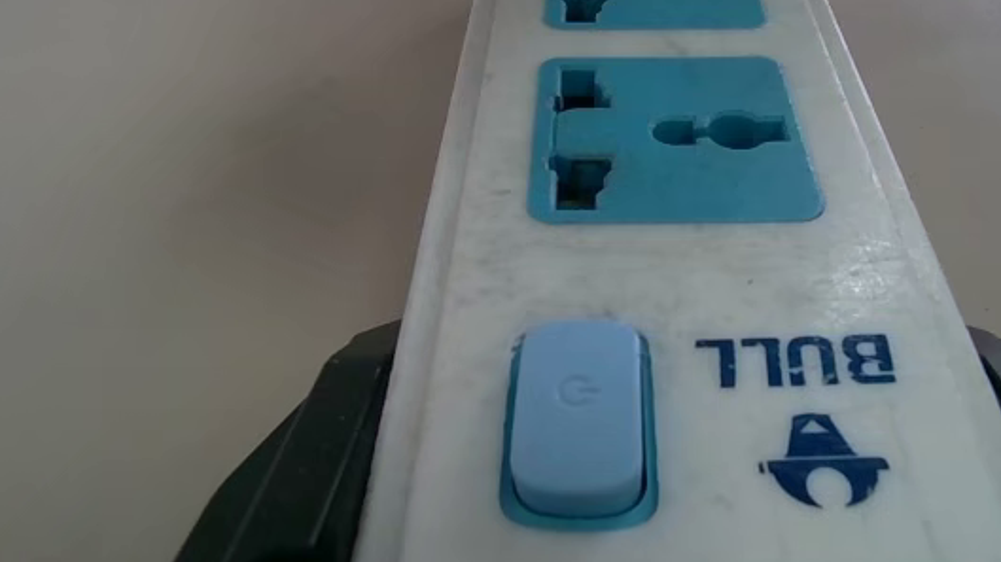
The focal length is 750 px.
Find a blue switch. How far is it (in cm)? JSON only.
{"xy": [579, 434], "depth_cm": 6.1}
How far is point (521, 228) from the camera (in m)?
0.084
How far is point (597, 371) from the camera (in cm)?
6.5
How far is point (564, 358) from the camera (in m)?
0.067
